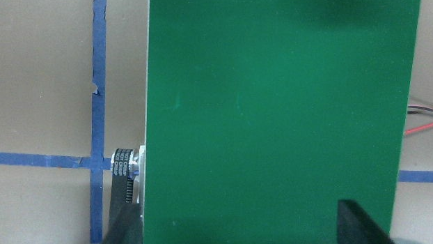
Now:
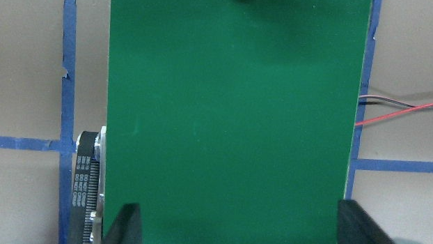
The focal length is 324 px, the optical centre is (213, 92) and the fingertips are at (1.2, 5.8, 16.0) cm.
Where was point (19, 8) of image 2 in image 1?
[49, 25]
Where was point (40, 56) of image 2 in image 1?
[69, 72]
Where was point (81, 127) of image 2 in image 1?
[112, 144]
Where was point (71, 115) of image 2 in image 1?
[101, 131]
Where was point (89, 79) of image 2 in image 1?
[119, 95]
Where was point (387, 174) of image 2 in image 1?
[427, 186]
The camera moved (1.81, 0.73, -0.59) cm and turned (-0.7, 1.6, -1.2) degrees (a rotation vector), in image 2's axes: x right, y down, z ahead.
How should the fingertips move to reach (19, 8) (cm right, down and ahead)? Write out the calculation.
Match in image 1: (49, 25)
Lens distortion: small
Corrected for the turn = (49, 25) rotated by (0.7, -1.6, 1.2) degrees = (39, 16)
Shift in x = 39 − 19 = 20 px
Pixels from centre = 39 − 213 = -174 px
Depth = (focal length × move right − pixels from centre × move ahead) ÷ shift = (324 × 1.81 − (-174) × (-0.59)) ÷ 20 = (586.44 − 102.66) ÷ 20 = 483.78 ÷ 20 = 24.2 cm
Right of the camera = (x − centre x) × depth ÷ focal length = (19 − 213) × 24.2 ÷ 324 = -14.5 cm
Down from the camera = (y − centre y) × depth ÷ focal length = (8 − 92) × 24.2 ÷ 324 = -6.3 cm
Offset = (right, down, depth) − fingertips = (-14.5, -6.3, 24.2) − (1.2, 5.8, 16.0) = (-15.7, -12.1, 8.2) cm
Would closing now pinch that exact spot? no
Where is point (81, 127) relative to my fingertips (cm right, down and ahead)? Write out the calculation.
Match in image 1: (112, 144)
Lens distortion: small
Corrected for the turn = (112, 144) rotated by (0.7, -1.6, 1.2) degrees = (101, 138)
Shift in x = 101 − 81 = 20 px
Pixels from centre = 101 − 213 = -112 px
Depth = (focal length × move right − pixels from centre × move ahead) ÷ shift = (324 × 1.81 − (-112) × (-0.59)) ÷ 20 = (586.44 − 66.08) ÷ 20 = 520.36 ÷ 20 = 26.0 cm
Right of the camera = (x − centre x) × depth ÷ focal length = (81 − 213) × 26.0 ÷ 324 = -10.6 cm
Down from the camera = (y − centre y) × depth ÷ focal length = (127 − 92) × 26.0 ÷ 324 = 2.8 cm
Offset = (right, down, depth) − fingertips = (-10.6, 2.8, 26.0) − (1.2, 5.8, 16.0) = (-11.8, -3.0, 10.0) cm
Would closing now pinch that exact spot? no
